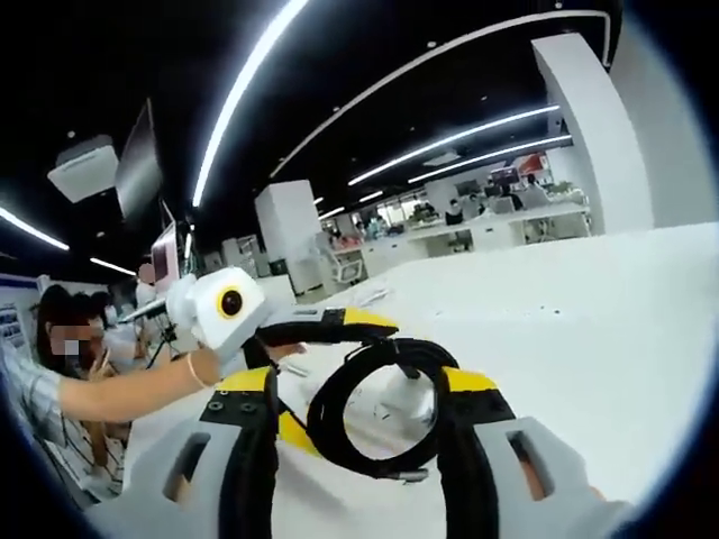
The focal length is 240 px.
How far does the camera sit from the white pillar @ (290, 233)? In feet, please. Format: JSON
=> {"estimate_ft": 14.9}
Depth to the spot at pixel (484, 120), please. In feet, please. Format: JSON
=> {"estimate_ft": 11.0}
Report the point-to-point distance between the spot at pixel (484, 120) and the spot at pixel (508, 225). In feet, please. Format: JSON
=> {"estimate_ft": 9.6}
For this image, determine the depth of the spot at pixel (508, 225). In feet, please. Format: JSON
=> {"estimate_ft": 6.2}
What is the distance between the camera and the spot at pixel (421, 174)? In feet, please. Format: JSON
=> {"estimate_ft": 16.4}
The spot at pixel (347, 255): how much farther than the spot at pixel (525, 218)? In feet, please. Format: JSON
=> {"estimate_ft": 5.8}
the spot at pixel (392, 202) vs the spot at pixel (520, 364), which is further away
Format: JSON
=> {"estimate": "spot at pixel (392, 202)"}
